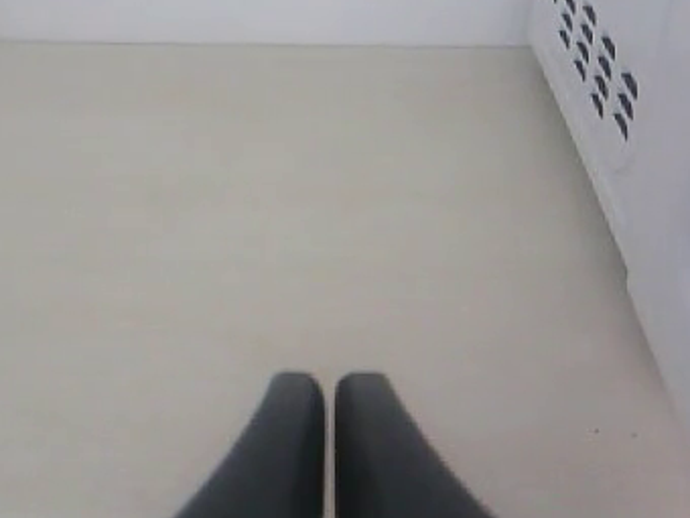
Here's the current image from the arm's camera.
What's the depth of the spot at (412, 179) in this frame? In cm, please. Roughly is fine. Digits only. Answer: 54
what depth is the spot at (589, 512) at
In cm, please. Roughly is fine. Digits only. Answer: 36
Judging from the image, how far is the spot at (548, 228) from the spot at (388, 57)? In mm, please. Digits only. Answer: 217
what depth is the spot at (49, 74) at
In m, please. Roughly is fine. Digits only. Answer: 0.64
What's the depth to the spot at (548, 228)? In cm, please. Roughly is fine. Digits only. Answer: 50
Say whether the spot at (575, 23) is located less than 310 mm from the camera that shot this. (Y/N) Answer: N
